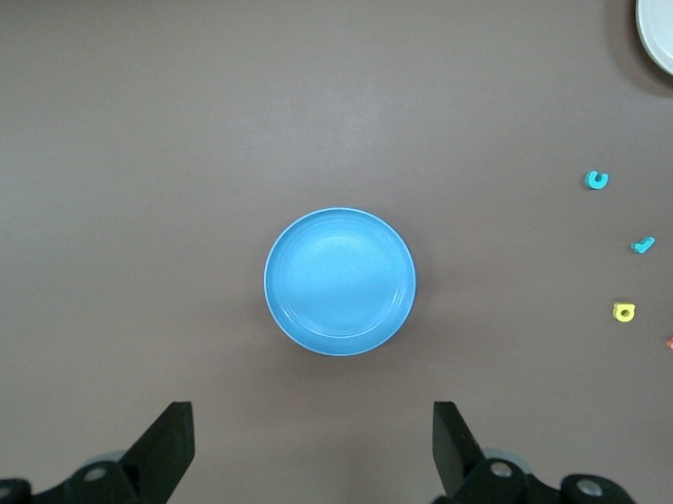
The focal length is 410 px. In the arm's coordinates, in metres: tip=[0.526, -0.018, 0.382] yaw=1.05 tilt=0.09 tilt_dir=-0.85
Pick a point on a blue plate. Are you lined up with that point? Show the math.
Blue plate: at (340, 273)
Spot straight below the gripper: (341, 251)
Error right in the image ≈ -0.002 m
Error up in the image ≈ -0.029 m
Image right, in the arm's axes = (cos(yaw), sin(yaw)) = (cos(1.05), sin(1.05)) = (0.498, 0.867)
Image up, in the arm's axes = (-sin(yaw), cos(yaw)) = (-0.867, 0.498)
Move = error right · image right + error up · image up = -0.002 · (0.498, 0.867) + (-0.029) · (-0.867, 0.498) = (0.024, -0.016) m
Goal = tip + move = (0.526, -0.018) + (0.024, -0.016) = (0.550, -0.034) m
Distance to move = √(0.024² + (-0.016)²) = 0.029 m
Lined up (within 0.02 m)? 0.029 ≥ 0.02, so no
